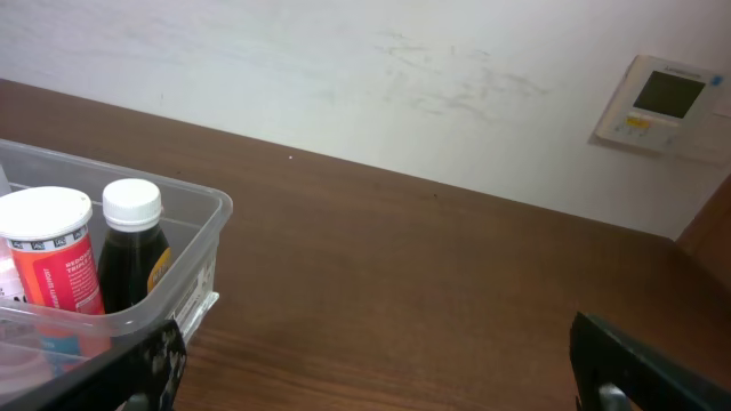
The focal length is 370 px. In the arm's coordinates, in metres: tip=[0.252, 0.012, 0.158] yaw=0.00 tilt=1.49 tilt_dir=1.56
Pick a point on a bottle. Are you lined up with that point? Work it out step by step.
Bottle: at (135, 260)
Going straight down, the gripper lands: below the image
Error right in the image ≈ -0.122 m
Error up in the image ≈ 0.113 m
Image right, in the arm's axes = (cos(yaw), sin(yaw)) = (cos(0.00), sin(0.00)) = (1.000, 0.000)
Image up, in the arm's axes = (-sin(yaw), cos(yaw)) = (0.000, 1.000)
Move = error right · image right + error up · image up = -0.122 · (1.000, 0.000) + 0.113 · (0.000, 1.000) = (-0.122, 0.113) m
Goal = tip + move = (0.252, 0.012) + (-0.122, 0.113) = (0.130, 0.125) m
Distance to move = √((-0.122)² + 0.113²) = 0.166 m
Lined up (within 0.02 m)? 0.166 ≥ 0.02, so no
